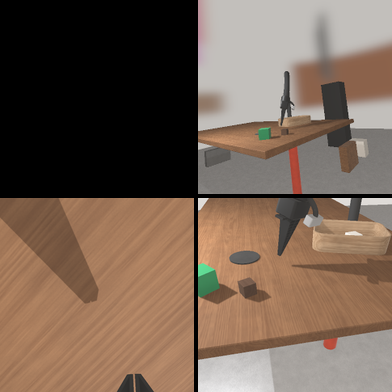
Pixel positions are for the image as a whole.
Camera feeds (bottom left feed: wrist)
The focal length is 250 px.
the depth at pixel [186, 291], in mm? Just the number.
149
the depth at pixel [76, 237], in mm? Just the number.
135
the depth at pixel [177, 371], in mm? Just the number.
172
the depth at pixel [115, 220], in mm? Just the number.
132
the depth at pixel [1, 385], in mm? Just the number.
168
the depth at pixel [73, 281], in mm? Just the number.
144
